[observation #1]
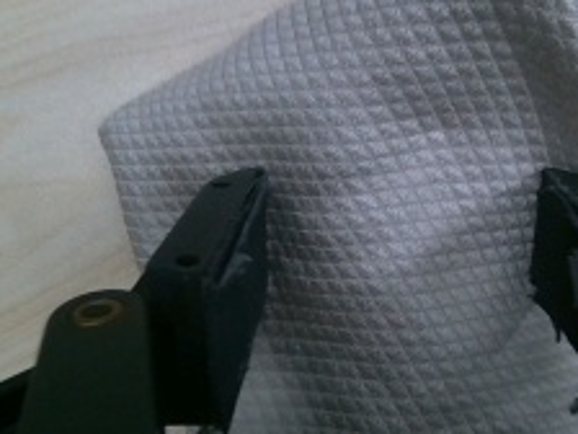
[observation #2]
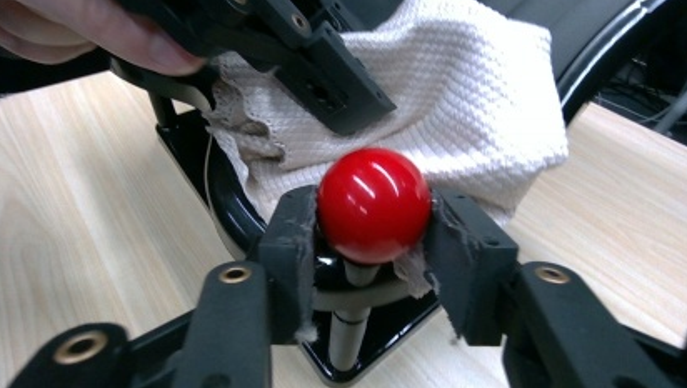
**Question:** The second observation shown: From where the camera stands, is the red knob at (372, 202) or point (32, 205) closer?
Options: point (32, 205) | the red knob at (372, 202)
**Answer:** the red knob at (372, 202)

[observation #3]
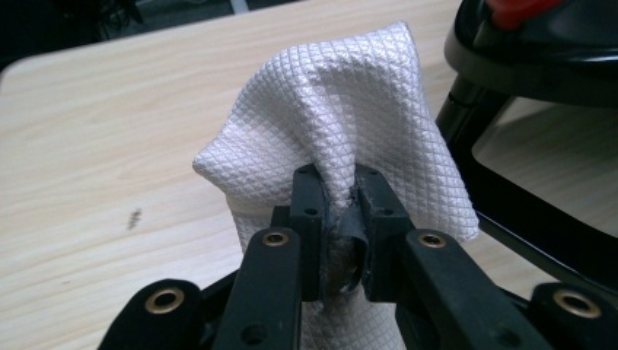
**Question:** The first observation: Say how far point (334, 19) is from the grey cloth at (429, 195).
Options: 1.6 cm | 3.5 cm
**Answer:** 3.5 cm

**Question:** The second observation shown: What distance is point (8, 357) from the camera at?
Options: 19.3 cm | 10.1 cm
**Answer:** 19.3 cm

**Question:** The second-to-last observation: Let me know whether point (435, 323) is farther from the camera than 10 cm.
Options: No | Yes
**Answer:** Yes

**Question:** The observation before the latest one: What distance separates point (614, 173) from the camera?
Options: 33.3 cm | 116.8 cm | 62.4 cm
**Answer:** 33.3 cm

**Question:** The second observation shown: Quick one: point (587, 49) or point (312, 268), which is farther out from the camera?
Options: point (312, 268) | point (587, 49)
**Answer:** point (587, 49)

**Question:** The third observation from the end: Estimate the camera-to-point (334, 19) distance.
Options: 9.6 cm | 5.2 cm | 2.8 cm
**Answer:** 9.6 cm

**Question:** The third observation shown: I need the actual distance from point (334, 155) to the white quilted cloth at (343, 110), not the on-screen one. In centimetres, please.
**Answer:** 1.2 cm.

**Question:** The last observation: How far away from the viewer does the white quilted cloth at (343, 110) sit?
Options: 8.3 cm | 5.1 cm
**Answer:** 8.3 cm

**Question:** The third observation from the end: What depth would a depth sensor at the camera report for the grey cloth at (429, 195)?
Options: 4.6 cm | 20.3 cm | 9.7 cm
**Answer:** 9.7 cm

